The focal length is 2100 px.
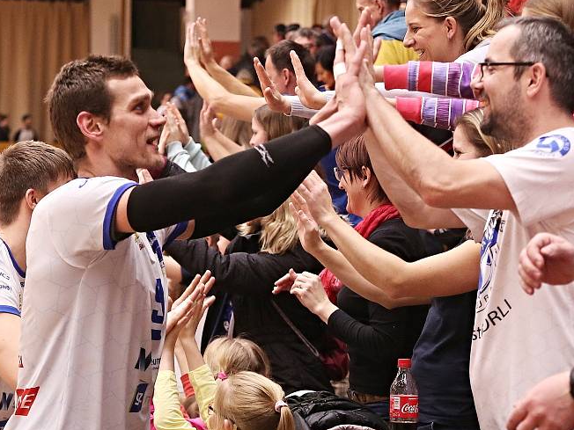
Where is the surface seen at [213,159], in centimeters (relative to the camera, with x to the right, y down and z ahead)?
(-37, -28, 1047)

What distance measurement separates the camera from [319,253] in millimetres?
6487

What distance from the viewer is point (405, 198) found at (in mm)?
5632

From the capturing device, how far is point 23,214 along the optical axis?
6421 millimetres

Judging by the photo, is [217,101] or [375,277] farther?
[217,101]

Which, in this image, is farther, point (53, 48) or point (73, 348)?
point (53, 48)

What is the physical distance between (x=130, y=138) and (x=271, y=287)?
2523 millimetres

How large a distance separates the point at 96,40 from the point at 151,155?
30109mm

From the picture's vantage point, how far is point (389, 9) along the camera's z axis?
37.4 feet

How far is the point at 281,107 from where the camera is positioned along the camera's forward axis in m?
6.62

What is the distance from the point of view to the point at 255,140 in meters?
8.65

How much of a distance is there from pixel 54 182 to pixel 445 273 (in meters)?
1.45

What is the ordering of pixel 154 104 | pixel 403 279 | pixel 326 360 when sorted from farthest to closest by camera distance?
pixel 154 104 > pixel 326 360 > pixel 403 279

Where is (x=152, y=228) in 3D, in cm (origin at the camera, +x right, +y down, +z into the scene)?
(-30, 3, 463)

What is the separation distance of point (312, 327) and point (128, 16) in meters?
27.5

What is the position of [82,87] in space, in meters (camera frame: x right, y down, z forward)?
(-0.54, -0.34, 5.56)

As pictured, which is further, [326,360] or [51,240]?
[326,360]

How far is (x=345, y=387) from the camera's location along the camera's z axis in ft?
28.5

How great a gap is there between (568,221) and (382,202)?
2.52m

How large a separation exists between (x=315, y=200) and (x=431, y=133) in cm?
133

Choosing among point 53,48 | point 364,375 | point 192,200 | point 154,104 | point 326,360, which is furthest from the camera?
point 53,48

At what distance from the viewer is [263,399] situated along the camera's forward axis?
6.57 metres

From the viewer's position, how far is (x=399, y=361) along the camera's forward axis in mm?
6128
